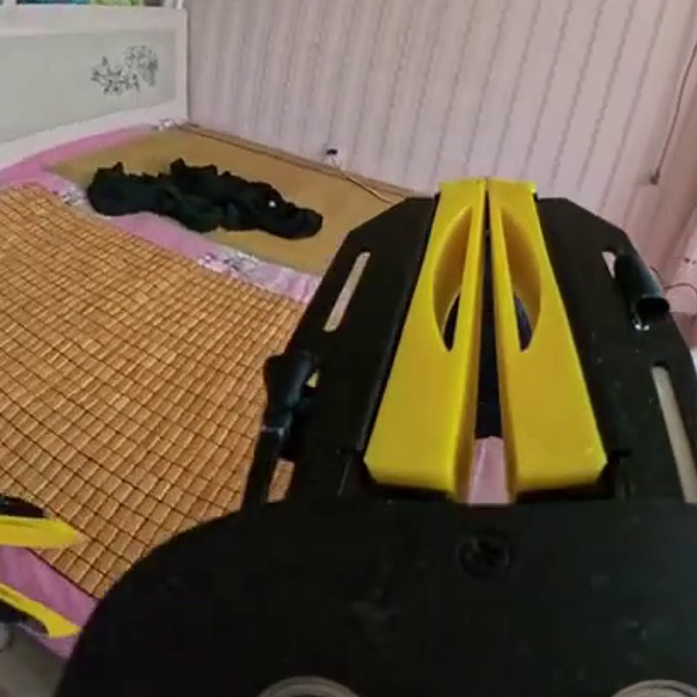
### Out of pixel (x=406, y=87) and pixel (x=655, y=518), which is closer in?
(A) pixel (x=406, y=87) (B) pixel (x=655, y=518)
B

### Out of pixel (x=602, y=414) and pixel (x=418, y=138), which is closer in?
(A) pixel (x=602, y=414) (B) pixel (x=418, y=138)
A

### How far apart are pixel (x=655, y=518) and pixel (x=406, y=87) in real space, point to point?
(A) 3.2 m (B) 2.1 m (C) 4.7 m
B

